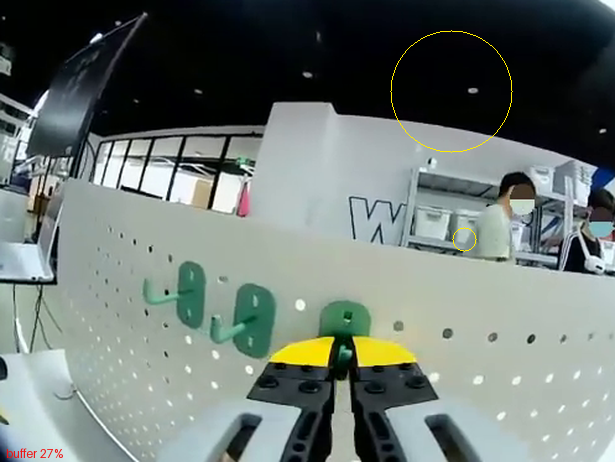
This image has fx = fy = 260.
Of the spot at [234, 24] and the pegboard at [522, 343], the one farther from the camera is the spot at [234, 24].
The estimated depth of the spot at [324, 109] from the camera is 266.5 centimeters.
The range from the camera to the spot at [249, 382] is 14.2 centimeters.
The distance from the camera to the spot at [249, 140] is 360.1 centimeters.
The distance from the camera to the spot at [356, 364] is 8.9 centimeters.
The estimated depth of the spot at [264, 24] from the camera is 180.6 centimeters.
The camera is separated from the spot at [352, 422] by 12.0 centimeters.
